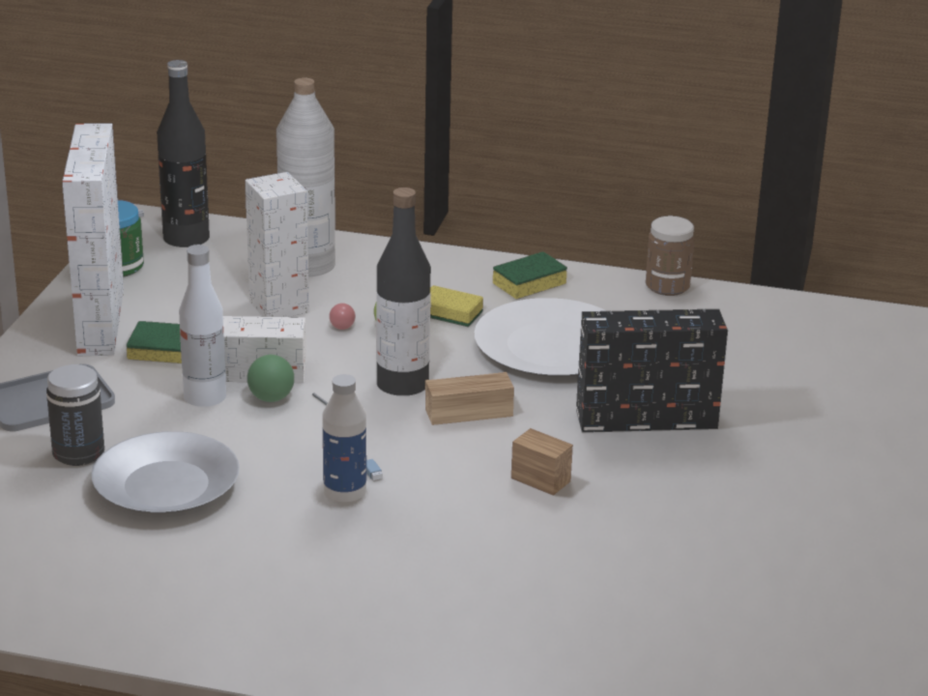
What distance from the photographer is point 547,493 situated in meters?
2.611

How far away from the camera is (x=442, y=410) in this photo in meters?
2.743

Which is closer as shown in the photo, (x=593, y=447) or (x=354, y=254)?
(x=593, y=447)

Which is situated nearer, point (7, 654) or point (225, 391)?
point (7, 654)

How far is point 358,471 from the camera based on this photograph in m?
2.567

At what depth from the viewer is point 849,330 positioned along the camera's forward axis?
301.6 centimetres

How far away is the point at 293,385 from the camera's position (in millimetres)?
2788

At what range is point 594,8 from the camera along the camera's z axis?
22.322 ft

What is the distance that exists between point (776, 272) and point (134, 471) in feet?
8.156

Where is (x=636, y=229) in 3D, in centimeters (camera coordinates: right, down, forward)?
(46.2, -31.7, 531.9)

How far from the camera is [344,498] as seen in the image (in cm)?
258.0

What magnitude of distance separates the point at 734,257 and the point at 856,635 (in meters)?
2.894

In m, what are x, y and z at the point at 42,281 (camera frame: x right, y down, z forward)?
(-1.059, -0.166, 4.984)

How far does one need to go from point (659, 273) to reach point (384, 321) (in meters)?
0.523

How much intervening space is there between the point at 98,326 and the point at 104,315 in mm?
20

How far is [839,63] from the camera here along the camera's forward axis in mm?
6408

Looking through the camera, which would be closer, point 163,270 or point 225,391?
point 225,391
